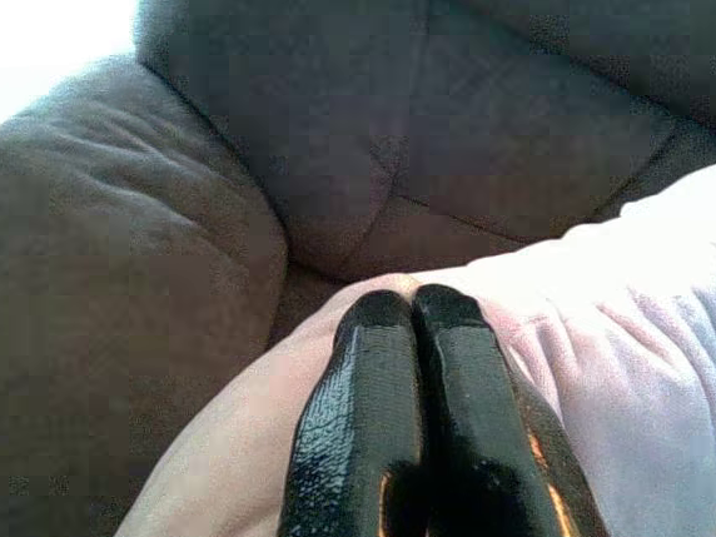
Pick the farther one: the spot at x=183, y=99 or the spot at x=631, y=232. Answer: spot at x=183, y=99
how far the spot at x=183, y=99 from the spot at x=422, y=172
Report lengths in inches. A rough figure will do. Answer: 10
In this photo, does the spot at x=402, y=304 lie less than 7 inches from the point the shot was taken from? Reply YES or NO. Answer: YES
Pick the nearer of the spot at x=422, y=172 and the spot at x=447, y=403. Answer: spot at x=447, y=403
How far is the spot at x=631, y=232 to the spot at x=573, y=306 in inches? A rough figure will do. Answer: 4
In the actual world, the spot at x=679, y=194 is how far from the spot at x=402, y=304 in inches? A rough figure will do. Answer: 9
